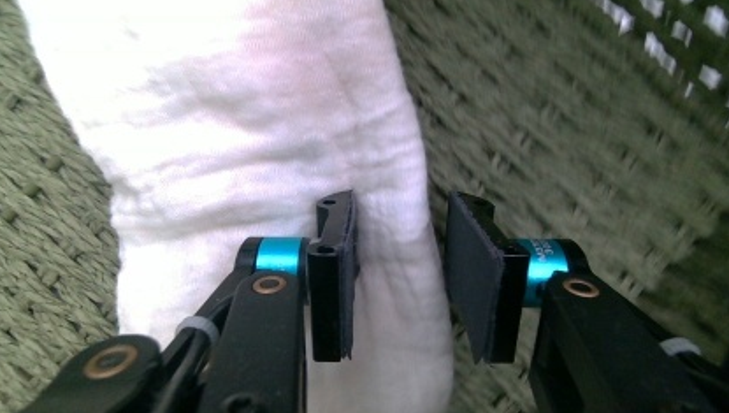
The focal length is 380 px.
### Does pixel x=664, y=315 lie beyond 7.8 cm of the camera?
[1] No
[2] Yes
2

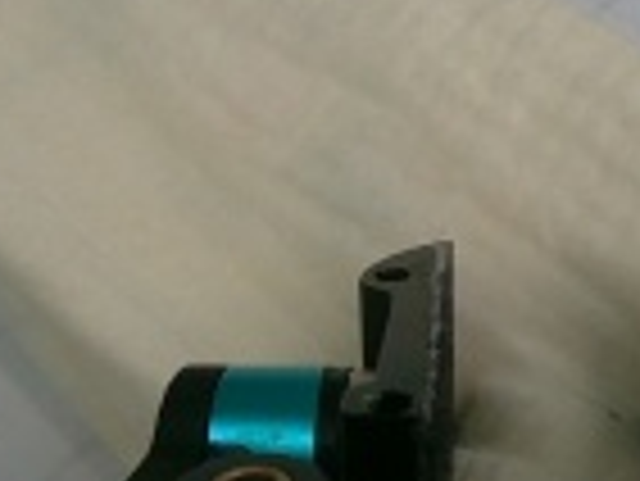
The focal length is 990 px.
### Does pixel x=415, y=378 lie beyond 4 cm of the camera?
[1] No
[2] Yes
2

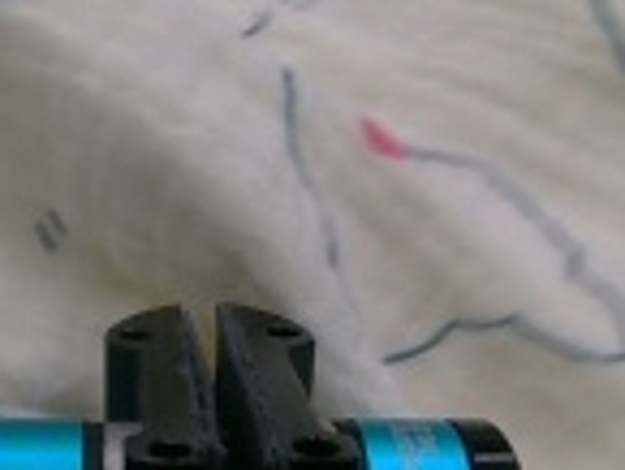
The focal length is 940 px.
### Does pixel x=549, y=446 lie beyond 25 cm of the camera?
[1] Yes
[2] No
2

